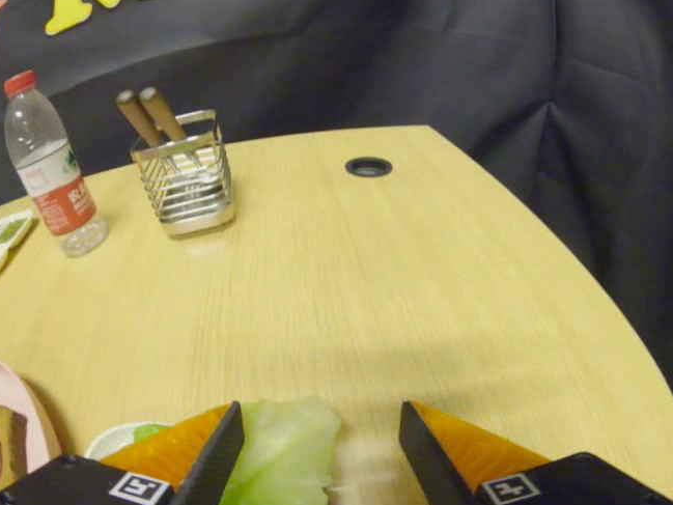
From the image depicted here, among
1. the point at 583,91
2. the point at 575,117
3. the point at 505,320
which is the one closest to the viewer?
the point at 505,320

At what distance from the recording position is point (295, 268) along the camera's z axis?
27.4 cm

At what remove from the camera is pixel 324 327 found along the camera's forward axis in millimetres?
226

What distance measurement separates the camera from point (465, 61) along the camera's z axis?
20.94 inches

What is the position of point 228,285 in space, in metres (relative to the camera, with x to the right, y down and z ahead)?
(-0.087, 0.031, 0.260)

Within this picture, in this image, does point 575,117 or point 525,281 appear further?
point 575,117

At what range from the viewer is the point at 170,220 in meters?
0.299

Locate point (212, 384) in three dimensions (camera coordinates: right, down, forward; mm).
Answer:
(-80, 97, 189)

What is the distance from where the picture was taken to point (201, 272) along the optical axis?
274 mm

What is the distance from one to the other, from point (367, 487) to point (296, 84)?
66.9 cm

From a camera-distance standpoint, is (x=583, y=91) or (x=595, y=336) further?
(x=583, y=91)

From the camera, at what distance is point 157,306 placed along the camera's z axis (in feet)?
0.792

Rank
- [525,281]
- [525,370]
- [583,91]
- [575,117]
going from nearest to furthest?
[525,370]
[525,281]
[583,91]
[575,117]

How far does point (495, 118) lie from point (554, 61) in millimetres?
237

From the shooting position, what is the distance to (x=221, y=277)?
0.267 metres

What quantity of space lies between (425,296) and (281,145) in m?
0.359

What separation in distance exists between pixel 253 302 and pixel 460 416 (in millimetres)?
173

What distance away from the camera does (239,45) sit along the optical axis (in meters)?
0.472

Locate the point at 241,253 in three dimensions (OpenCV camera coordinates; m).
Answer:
(-0.085, 0.001, 0.291)

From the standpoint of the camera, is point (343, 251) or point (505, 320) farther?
point (343, 251)

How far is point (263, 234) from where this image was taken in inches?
12.28

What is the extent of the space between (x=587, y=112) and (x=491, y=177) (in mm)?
387

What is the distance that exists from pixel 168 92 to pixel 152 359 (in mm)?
560
